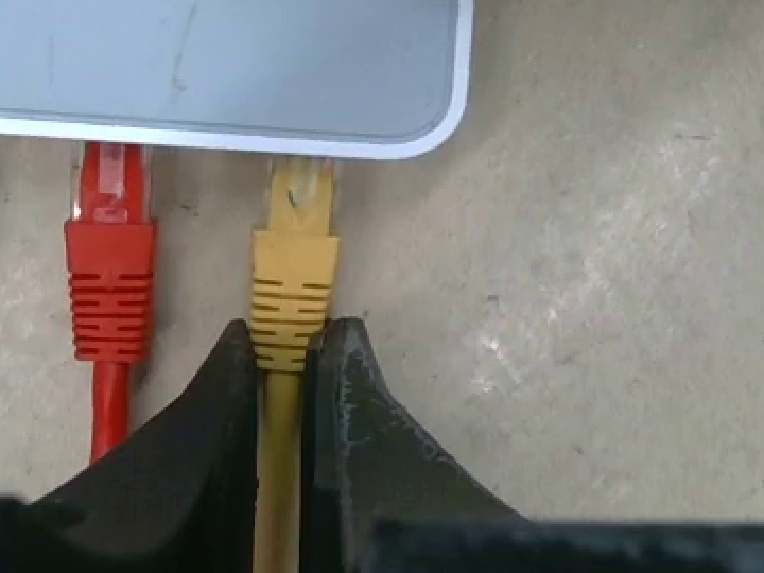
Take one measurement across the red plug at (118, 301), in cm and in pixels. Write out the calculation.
Actual size ≈ 1.2 cm
Opposite edges: (73, 301), (151, 301)
Apparent size = 151 - 73 = 78 px
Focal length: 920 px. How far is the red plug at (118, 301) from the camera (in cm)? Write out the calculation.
Depth = focal length * actual size / apparent size = 920 * 1.2 / 78 = 14.2 cm
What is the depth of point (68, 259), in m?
0.137
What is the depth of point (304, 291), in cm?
13.9
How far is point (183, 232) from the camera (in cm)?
15.0
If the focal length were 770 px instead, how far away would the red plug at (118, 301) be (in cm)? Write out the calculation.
Depth = focal length * actual size / apparent size = 770 * 1.2 / 78 = 11.8 cm
